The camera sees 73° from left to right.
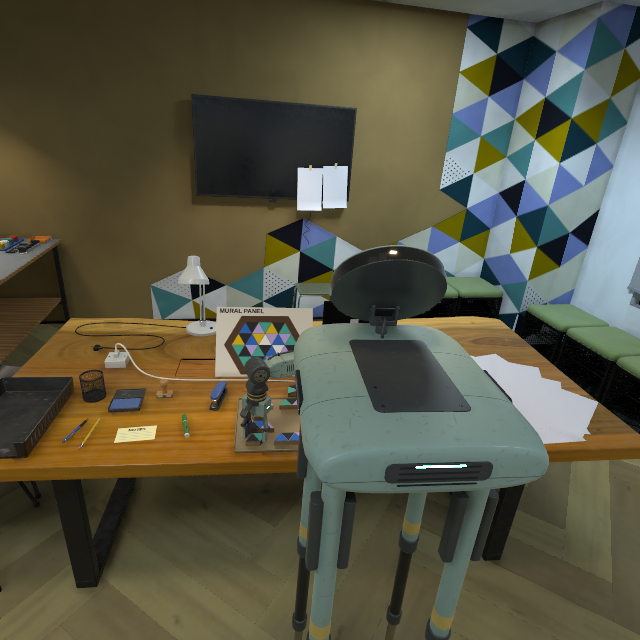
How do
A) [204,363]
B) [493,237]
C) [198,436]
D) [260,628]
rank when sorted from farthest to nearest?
[493,237]
[204,363]
[260,628]
[198,436]

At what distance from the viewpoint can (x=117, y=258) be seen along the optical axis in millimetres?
3787

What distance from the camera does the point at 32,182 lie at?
11.261ft

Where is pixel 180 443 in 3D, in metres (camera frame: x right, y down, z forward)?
(-0.470, 0.416, 1.463)

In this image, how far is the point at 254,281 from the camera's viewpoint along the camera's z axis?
4.114m

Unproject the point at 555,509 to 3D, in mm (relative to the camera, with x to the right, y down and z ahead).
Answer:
(1241, 999, 2289)

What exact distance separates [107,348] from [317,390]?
1.584m

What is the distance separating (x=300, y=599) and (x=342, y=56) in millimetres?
3687

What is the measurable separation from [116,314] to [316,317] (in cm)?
187.3

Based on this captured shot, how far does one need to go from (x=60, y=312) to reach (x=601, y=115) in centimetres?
476.2

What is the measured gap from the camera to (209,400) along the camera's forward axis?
5.579 feet

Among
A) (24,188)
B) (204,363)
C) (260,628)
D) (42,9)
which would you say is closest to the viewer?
(260,628)

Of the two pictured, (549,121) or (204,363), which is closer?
(204,363)

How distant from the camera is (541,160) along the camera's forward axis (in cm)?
363.1

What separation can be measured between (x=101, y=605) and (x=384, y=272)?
176.2 centimetres

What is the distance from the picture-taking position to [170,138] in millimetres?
3490

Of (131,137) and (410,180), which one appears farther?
(410,180)

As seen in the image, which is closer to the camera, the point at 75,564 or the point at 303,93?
the point at 75,564

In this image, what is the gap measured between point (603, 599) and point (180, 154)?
12.650ft

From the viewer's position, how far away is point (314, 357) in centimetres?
87.6

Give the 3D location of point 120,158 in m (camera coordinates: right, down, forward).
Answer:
(-1.599, -1.294, 3.481)

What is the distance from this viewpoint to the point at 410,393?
75.2 centimetres

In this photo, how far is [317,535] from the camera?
78.8cm
